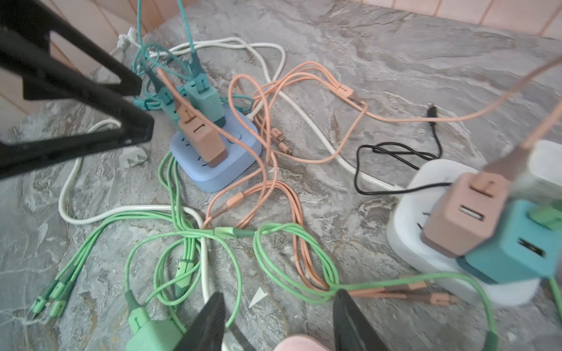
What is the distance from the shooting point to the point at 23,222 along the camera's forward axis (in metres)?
0.28

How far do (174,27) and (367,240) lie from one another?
57.8 cm

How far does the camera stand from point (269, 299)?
0.659ft

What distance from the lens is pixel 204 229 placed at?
220 millimetres

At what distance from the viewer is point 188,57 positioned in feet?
1.41

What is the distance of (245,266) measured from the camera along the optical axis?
21.9 cm

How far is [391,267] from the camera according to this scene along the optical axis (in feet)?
0.66

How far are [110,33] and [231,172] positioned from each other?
1.758ft

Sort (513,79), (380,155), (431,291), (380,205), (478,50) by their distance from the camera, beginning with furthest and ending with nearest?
(478,50) → (513,79) → (380,155) → (380,205) → (431,291)

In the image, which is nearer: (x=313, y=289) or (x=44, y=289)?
(x=313, y=289)

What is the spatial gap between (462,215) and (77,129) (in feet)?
1.73

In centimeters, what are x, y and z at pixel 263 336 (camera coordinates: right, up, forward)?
(-1.6, -12.9, 18.7)

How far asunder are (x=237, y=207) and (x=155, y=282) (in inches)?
4.12

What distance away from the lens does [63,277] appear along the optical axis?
9.08 inches

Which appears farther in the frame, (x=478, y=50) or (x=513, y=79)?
(x=478, y=50)

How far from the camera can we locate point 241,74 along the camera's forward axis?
0.36 meters

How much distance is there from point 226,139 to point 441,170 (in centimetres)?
22.6

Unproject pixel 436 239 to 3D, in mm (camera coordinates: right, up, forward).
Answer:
(110, -43, 159)

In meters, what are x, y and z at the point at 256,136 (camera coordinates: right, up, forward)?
(-0.030, 0.043, 0.260)

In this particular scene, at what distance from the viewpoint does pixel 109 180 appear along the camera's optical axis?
300mm

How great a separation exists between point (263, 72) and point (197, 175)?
215mm

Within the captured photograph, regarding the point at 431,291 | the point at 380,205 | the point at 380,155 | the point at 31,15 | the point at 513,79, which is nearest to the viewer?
the point at 31,15

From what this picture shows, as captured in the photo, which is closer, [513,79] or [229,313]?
[229,313]
